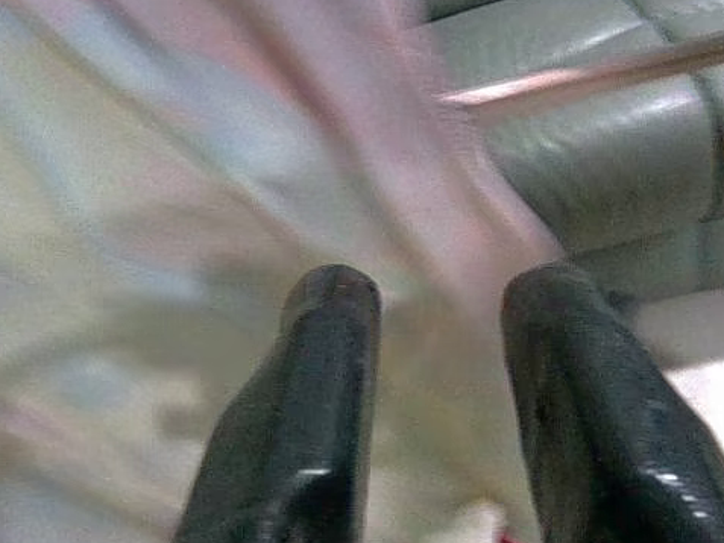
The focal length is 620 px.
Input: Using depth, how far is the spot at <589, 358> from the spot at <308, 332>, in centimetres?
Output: 3.3 cm
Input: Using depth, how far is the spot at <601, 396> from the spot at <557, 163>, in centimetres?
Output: 66.6 cm
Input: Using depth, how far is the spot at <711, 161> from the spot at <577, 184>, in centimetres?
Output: 15.5 cm
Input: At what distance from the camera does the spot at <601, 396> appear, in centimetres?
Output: 6.3 cm
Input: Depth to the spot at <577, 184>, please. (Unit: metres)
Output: 0.686 m
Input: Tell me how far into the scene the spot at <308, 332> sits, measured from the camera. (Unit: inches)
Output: 2.9 in
